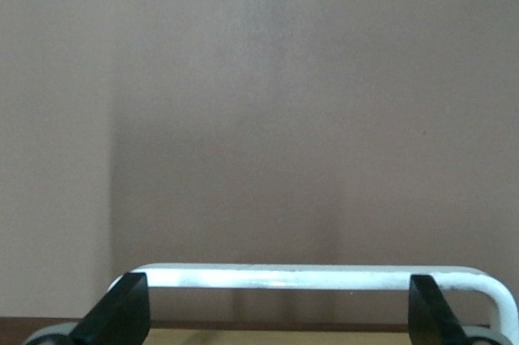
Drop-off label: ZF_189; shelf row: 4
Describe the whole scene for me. A plain greyish-brown surface with soft shadows fills most of the view. Near the bottom, a shiny white or silver bar with rounded corners runs across, with a dark gripper finger towards each side. A strip of light tan surface shows along the bottom edge.
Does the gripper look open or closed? Open, with its fingers apart.
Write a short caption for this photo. A pale metal bar with rounded corners in front of a plain greyish-brown surface, with dark gripper fingers at the bottom.
Along the gripper's pointing direction, would the white handle seen at (314, 279) lie beyond a 2 cm advance? Return a boolean. false
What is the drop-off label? ZF_189
